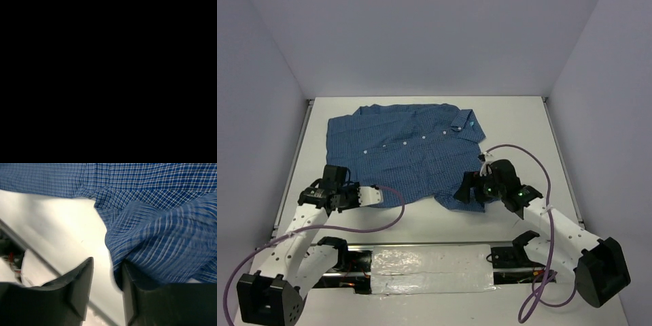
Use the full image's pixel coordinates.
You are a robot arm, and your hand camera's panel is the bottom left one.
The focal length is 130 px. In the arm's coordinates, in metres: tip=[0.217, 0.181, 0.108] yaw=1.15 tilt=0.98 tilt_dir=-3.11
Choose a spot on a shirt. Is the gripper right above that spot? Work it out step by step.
Shirt: pixel (159, 241)
Where the gripper would land: (137, 253)
Offset right in the image ≈ 0.056 m
Offset up in the image ≈ 0.022 m
Image right, in the arm's axes = (cos(yaw), sin(yaw)) = (cos(1.15), sin(1.15)) = (0.408, 0.913)
Image up, in the arm's axes = (-sin(yaw), cos(yaw)) = (-0.913, 0.408)
Move = offset right · image right + offset up · image up = 0.056 · (0.408, 0.913) + 0.022 · (-0.913, 0.408) = (0.003, 0.060) m
New position = tip + move = (0.217, 0.181) + (0.003, 0.060) = (0.220, 0.241) m
Distance to move = √(0.003² + 0.060²) = 0.060 m
Lined up (within 0.02 m)? 0.060 ≥ 0.02, so no
